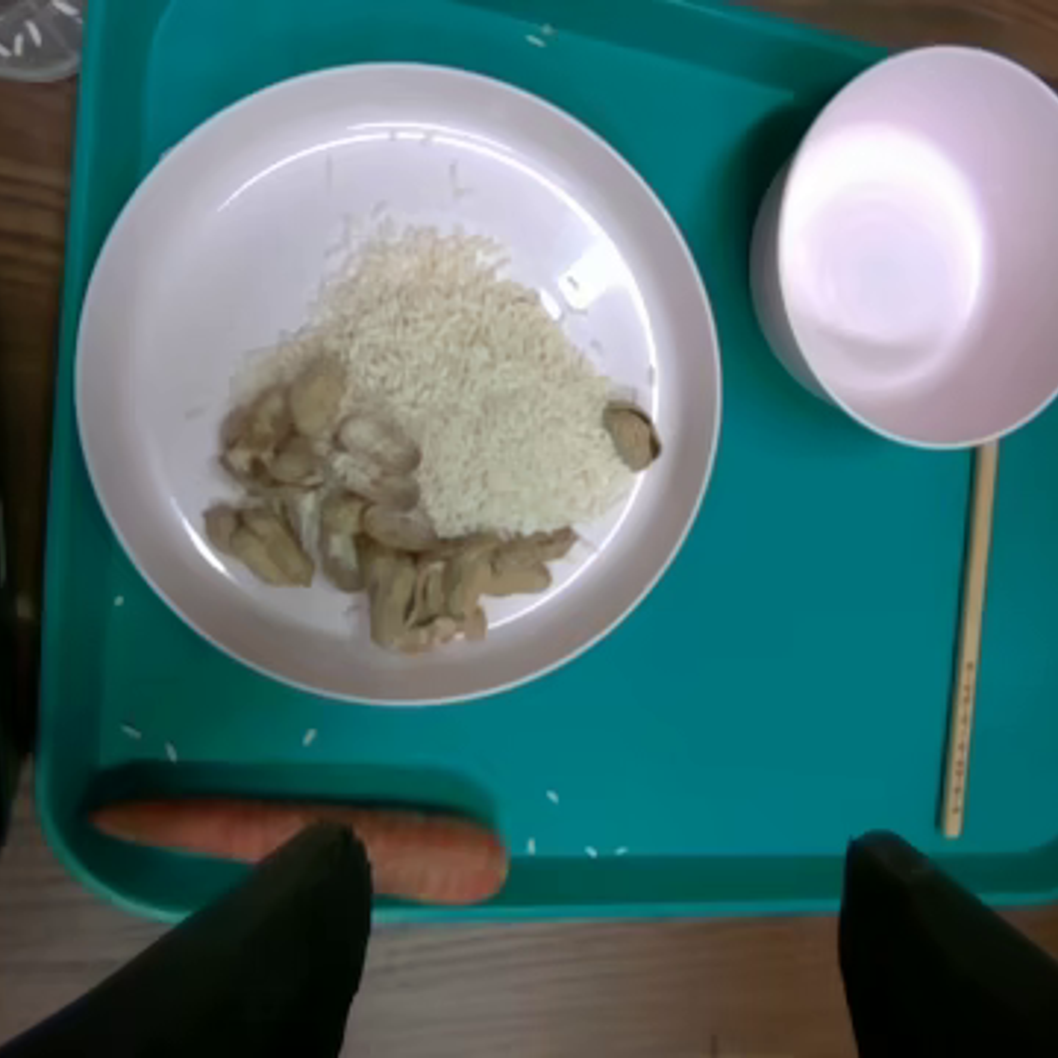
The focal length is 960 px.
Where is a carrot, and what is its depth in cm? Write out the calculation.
Pixel: (439, 856)
Edges: (92, 816), (506, 867)
Size in pixels = sqrt((506 - 92)^2 + (867 - 816)^2) = 417 px
True size: about 12.6 cm
Depth = focal length * true size / size in pixels = 960 * 12.6 / 417 = 29.0 cm
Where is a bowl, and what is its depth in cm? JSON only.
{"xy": [936, 236], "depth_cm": 33.5}
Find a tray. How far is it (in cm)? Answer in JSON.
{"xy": [686, 765], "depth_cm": 34.7}
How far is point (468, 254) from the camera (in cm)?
28.9
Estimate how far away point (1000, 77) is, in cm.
28.8
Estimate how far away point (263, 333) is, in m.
0.278
